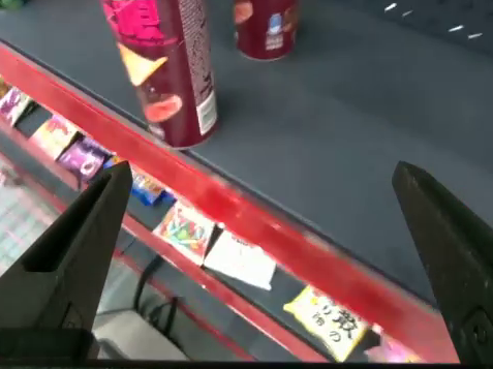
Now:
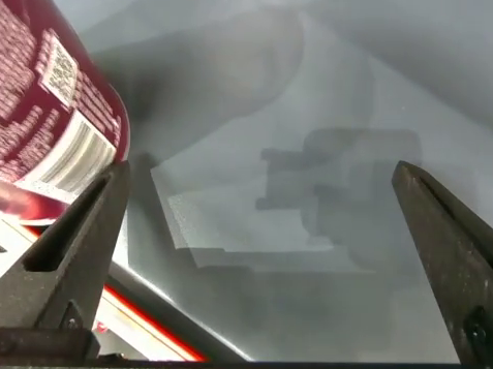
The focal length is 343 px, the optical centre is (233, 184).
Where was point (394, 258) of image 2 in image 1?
[329, 155]
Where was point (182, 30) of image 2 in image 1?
[231, 76]
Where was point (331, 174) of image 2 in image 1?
[298, 124]
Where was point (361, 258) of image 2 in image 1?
[314, 156]
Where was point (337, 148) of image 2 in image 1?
[301, 114]
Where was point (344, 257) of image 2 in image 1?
[306, 156]
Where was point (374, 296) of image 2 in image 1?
[321, 171]
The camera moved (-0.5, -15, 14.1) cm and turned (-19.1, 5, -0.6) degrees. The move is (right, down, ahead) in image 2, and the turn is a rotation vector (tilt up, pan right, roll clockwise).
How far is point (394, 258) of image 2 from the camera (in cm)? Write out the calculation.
Same point in image 1: (329, 155)
Lens distortion: small
With the camera's turn undone = (329, 155) rotated by (19.1, -5, 0.6) degrees = (305, 35)
Parallax in y = 35 - 258 = -223 px
Pixels from centre = 35 - 184 = -149 px
Depth = (focal length × move down - pixels from centre × move ahead) / parallax = (343 × (-15) - (-149) × 14.1) / (-223) = (-5145 - (-2100.9)) / (-223) = -3044.1 / (-223) = 13.7 cm
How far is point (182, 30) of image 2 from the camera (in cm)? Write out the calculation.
Same point in image 1: (231, 76)
Lens distortion: small
With the camera's turn undone = (231, 76) rotated by (19.1, -5, 0.6) degrees = (199, -72)
Parallax in y = -72 - 30 = -102 px
Pixels from centre = -72 - 184 = -256 px
Depth = (focal length × move down - pixels from centre × move ahead) / parallax = (343 × (-15) - (-256) × 14.1) / (-102) = (-5145 - (-3609.6)) / (-102) = -1535.4 / (-102) = 15.1 cm
